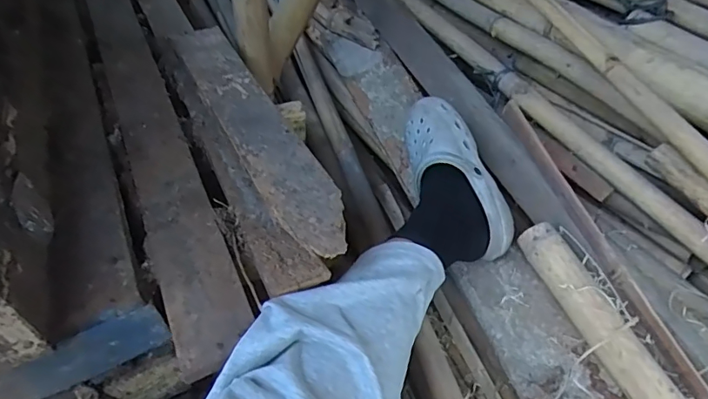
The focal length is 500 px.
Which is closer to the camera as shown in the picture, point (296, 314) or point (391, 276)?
point (296, 314)

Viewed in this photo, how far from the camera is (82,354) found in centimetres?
52.5

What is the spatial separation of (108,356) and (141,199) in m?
0.187

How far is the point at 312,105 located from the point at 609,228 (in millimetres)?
603

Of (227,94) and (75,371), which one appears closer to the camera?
(75,371)

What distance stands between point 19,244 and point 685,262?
0.922m

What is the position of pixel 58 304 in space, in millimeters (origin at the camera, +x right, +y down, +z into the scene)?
(-281, 100, 470)

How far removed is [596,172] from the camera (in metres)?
0.849

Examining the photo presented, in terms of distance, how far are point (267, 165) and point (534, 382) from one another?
0.450 m

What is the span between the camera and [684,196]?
74.5cm

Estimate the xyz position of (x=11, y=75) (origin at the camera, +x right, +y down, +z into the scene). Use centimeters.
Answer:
(-43.4, -15.7, 62.9)

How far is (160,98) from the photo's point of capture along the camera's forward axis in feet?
2.508

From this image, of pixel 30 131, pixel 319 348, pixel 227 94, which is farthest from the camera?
pixel 227 94

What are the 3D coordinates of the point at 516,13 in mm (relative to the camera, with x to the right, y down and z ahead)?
(340, -390, 1062)

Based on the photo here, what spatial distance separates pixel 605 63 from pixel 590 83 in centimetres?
10.5

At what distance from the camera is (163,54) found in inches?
34.16

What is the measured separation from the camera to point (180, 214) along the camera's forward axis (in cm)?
59.7

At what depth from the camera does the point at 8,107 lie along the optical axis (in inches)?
23.58

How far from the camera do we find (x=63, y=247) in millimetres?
517

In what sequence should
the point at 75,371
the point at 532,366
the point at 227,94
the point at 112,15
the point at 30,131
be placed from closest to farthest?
the point at 75,371, the point at 30,131, the point at 532,366, the point at 227,94, the point at 112,15

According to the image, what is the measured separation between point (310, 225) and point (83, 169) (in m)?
0.314

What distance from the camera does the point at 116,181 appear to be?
65.0cm

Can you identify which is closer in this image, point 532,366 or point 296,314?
point 296,314
